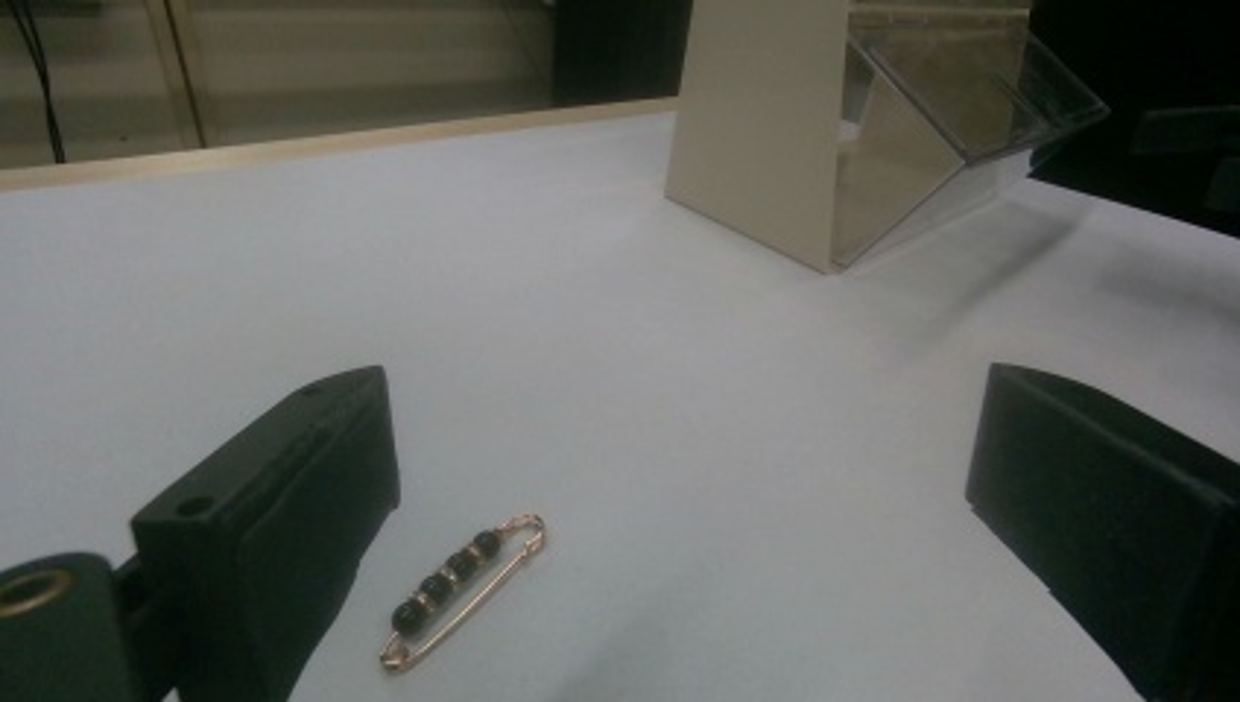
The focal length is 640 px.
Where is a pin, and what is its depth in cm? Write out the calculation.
Location: (466, 586)
Edge pixels: (380, 659), (535, 516)
Size in the image = sqrt((535 - 380)**2 + (659 - 516)**2) = 211 px
True size ~ 5.5 cm
Depth = focal length * true size / size in the image = 640 * 5.5 / 211 = 16.7 cm
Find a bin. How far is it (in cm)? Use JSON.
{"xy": [861, 124], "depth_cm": 31.8}
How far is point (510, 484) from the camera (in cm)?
20.1
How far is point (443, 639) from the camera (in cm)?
15.7
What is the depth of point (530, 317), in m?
0.28
